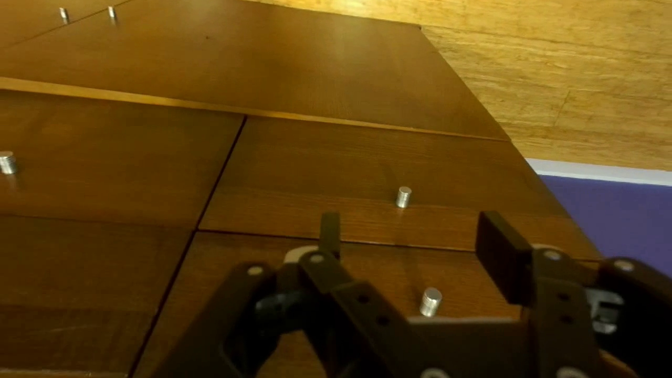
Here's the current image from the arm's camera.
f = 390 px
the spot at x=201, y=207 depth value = 32 centimetres.
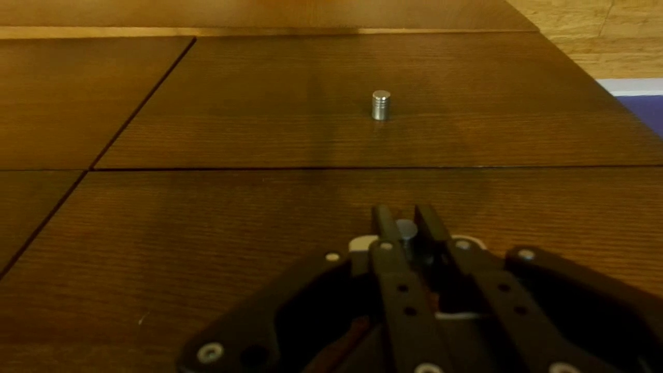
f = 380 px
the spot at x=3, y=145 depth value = 24 centimetres.
